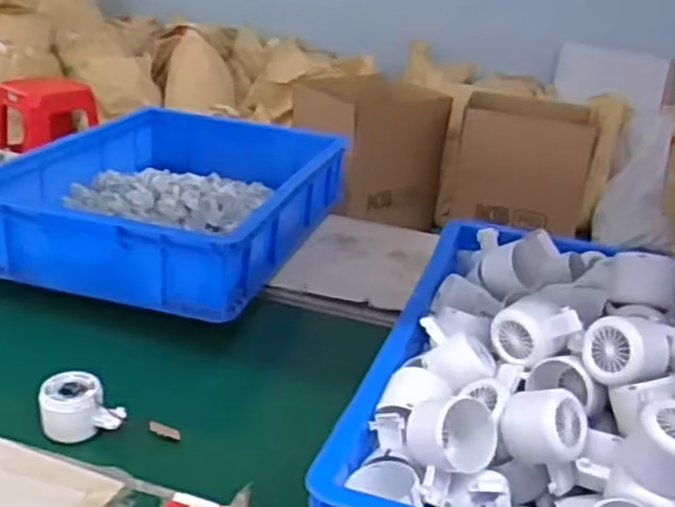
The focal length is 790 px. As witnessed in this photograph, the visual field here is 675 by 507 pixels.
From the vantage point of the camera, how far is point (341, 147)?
1.452 metres

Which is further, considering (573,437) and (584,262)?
(584,262)

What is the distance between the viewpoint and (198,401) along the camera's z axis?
113.2 centimetres

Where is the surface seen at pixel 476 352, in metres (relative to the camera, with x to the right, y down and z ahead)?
(0.127, 0.091, 0.718)

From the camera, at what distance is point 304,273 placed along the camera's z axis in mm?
1195

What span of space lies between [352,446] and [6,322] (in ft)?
2.290

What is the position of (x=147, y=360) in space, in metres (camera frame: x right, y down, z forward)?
(-0.276, 0.155, 1.146)

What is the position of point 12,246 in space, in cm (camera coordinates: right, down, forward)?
(-42.8, -1.0, 104.0)

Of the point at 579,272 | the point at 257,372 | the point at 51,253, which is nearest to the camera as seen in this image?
the point at 579,272

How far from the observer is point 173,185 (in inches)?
49.51

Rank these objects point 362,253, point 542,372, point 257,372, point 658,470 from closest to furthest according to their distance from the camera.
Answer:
point 658,470
point 542,372
point 257,372
point 362,253

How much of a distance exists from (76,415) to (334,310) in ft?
1.409

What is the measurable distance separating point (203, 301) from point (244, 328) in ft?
0.544

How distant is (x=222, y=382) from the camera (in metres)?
1.136

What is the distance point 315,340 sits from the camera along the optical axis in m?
1.126

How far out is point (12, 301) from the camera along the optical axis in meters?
1.130

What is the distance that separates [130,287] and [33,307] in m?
0.211

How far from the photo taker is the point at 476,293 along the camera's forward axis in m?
0.829

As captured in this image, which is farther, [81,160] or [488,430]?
[81,160]

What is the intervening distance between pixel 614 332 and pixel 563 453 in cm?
11.0

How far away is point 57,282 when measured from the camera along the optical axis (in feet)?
3.447

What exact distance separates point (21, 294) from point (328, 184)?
57.6 cm
